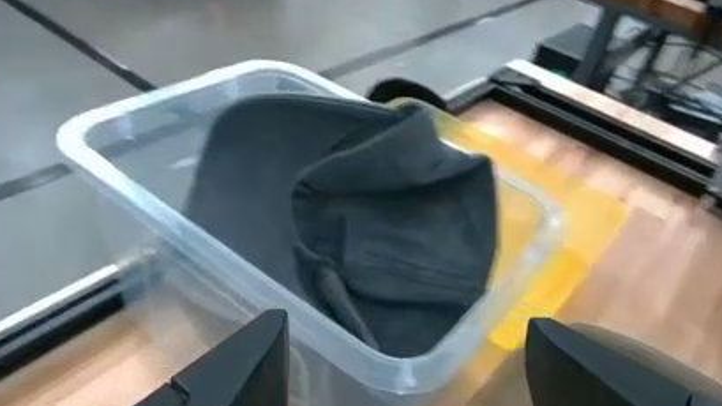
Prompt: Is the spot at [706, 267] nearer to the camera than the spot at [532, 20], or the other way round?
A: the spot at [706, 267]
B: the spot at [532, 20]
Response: A: the spot at [706, 267]

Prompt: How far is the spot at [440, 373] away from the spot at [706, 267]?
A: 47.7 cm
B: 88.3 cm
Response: A: 47.7 cm

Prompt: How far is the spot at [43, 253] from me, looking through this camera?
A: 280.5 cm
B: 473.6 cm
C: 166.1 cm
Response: C: 166.1 cm

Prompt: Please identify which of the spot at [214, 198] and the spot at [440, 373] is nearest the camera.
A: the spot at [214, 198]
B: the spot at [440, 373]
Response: B: the spot at [440, 373]

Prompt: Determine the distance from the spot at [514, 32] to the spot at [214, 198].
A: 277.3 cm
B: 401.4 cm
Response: B: 401.4 cm

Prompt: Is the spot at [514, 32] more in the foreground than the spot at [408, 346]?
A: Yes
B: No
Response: B: No

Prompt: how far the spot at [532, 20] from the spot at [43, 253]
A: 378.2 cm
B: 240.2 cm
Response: A: 378.2 cm

